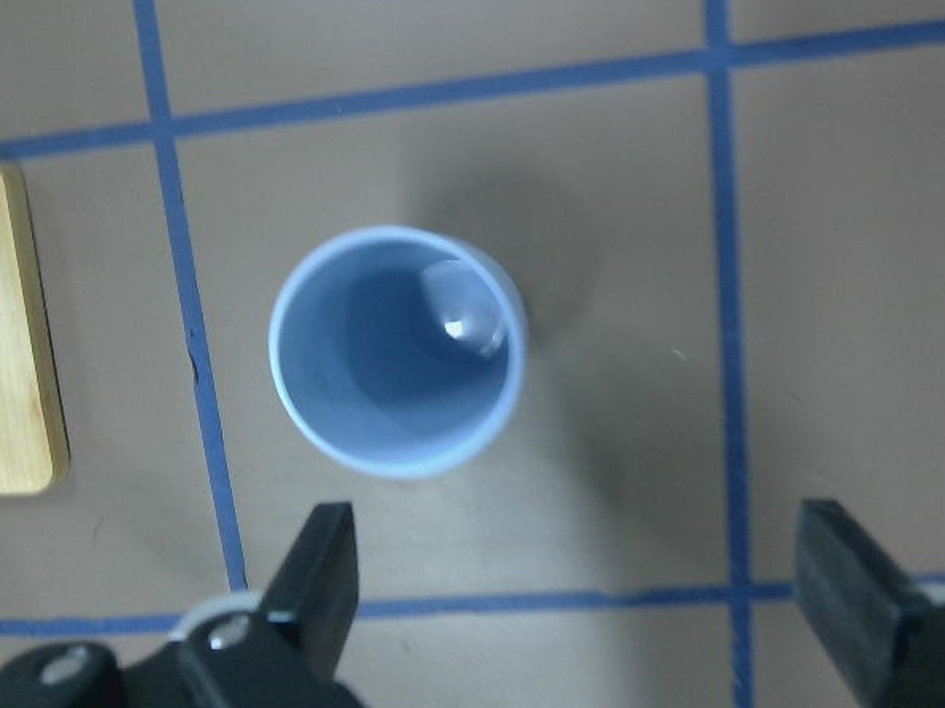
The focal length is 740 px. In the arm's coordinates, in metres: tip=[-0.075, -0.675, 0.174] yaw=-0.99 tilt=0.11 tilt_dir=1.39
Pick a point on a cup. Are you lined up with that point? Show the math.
Cup: pixel (397, 332)
Where the gripper would land: (588, 380)
Offset right in the image ≈ -0.081 m
Offset up in the image ≈ 0.023 m
Image right, in the arm's axes = (cos(yaw), sin(yaw)) = (cos(-0.99), sin(-0.99)) = (0.549, -0.836)
Image up, in the arm's axes = (-sin(yaw), cos(yaw)) = (0.836, 0.549)
Move = offset right × image right + offset up × image up = -0.081 × (0.549, -0.836) + 0.023 × (0.836, 0.549) = (-0.025, 0.080) m
Goal = tip + move = (-0.075, -0.675) + (-0.025, 0.080) = (-0.100, -0.595) m
Distance to move = √((-0.025)² + 0.080²) = 0.084 m
Lined up (within 0.02 m)? 0.084 ≥ 0.02, so no
